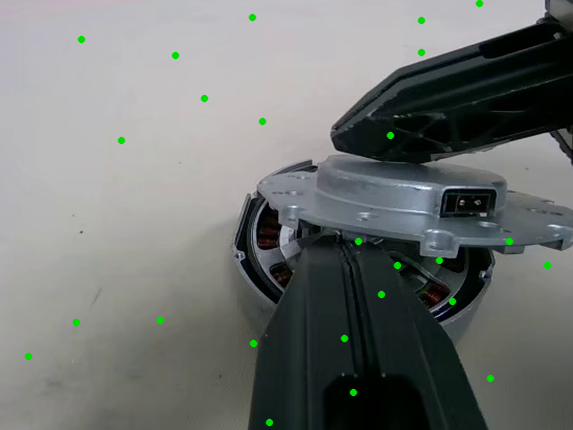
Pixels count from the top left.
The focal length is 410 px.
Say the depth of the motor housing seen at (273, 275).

13.5 cm

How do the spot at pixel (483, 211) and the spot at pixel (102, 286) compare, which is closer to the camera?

The spot at pixel (483, 211)

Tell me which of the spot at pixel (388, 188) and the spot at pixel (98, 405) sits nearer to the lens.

The spot at pixel (388, 188)

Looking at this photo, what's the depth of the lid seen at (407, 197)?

10.9 cm

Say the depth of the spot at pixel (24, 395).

13.4 cm

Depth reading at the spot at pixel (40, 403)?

13.3 cm

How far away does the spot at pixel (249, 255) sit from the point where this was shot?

14.3 cm

